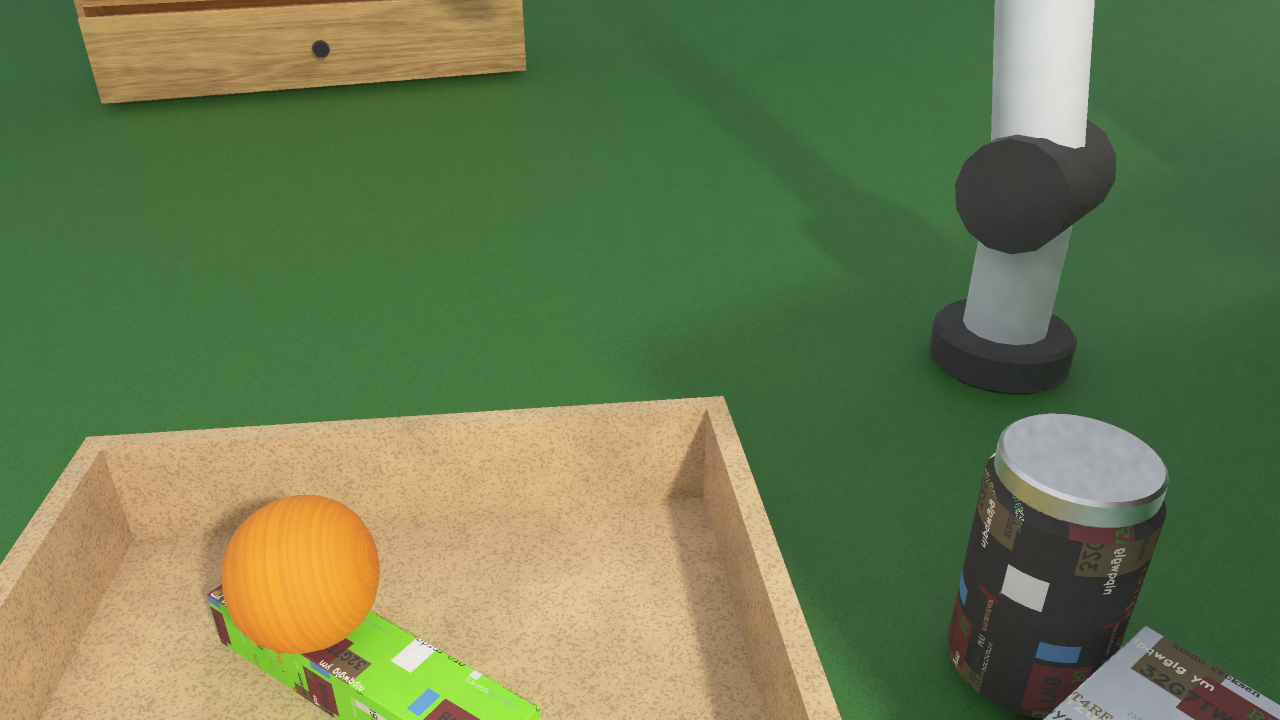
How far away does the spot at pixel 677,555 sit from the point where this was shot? Roughly 23.7 inches
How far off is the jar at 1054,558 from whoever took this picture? Roughly 17.4 inches
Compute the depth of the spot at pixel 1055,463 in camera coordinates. Roughly 17.8 inches
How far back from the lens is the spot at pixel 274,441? Roughly 23.3 inches
